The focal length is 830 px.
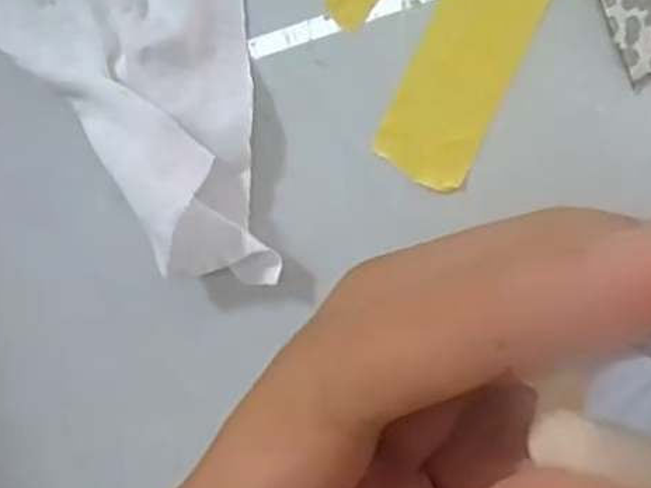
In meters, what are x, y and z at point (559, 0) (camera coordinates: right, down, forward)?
(0.045, -0.047, 0.163)

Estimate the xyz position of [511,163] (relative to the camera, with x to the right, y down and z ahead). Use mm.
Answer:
(37, -16, 167)

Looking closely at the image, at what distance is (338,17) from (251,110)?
2.6cm

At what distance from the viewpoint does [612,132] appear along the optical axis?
0.544ft

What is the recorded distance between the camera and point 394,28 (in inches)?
6.57

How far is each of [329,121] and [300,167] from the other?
1.1 cm

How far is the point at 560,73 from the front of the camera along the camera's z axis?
0.165m

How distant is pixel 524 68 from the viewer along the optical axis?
165 millimetres

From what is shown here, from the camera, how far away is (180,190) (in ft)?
0.506

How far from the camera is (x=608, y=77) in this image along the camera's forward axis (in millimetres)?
164

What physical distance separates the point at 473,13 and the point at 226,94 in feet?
0.169

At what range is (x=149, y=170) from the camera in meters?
0.154

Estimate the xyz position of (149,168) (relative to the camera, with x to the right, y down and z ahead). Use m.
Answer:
(-0.033, -0.014, 0.154)

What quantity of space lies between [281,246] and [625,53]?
0.253ft

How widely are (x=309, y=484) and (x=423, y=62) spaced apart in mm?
98

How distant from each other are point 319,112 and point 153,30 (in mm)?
37

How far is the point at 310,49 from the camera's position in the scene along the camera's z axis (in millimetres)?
168

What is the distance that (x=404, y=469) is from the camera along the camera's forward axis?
0.129 metres
